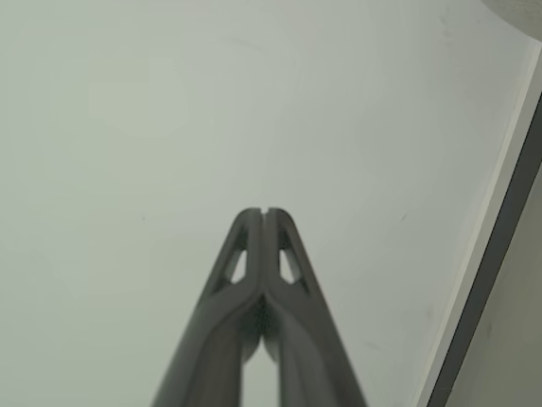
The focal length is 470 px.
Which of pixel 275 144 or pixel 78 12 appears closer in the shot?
pixel 78 12

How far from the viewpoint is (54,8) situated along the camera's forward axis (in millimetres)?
563

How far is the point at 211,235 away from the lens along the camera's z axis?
722 millimetres

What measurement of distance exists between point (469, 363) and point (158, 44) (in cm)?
80.3

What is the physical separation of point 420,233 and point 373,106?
9.05 inches

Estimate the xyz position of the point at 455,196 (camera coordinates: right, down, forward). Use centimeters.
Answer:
(28.5, -1.1, 71.5)

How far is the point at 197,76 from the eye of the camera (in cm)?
61.2

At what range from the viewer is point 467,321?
0.82 meters

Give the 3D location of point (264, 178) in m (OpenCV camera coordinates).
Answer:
(-0.012, -0.037, 0.683)

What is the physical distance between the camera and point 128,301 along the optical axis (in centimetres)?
77.2

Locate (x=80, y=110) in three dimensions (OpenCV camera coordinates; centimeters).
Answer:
(-26.2, -12.7, 62.3)

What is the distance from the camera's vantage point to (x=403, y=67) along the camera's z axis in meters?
0.62

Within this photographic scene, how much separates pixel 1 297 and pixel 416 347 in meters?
0.73

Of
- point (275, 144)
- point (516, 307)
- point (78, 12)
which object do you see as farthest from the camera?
point (516, 307)

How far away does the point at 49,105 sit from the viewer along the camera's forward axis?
2.029 ft

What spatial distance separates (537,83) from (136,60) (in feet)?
1.82

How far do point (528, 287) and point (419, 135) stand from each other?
0.32 metres

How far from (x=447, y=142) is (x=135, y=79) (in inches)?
17.81

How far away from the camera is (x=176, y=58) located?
1.969ft

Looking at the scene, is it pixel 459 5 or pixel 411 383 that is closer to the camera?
pixel 459 5

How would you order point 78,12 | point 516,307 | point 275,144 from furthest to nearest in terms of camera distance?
point 516,307 → point 275,144 → point 78,12

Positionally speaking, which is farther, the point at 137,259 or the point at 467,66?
the point at 137,259

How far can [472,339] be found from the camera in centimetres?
88.7
